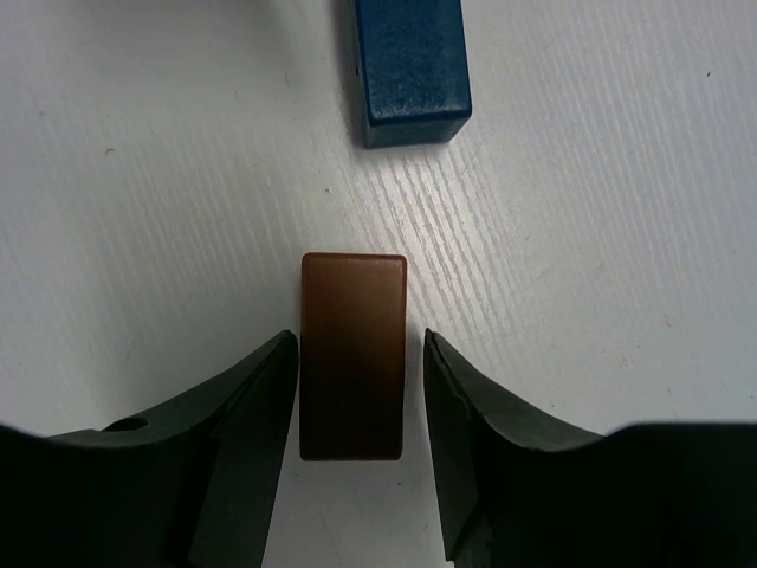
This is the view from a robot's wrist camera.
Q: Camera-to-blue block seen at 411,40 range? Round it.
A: 5 inches
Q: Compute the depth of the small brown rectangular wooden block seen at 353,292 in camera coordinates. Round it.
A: 5 inches
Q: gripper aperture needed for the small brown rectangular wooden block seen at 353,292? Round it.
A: 1 inch
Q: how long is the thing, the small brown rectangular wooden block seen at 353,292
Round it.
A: 2 inches
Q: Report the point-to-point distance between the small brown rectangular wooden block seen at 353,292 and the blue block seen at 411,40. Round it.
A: 3 inches
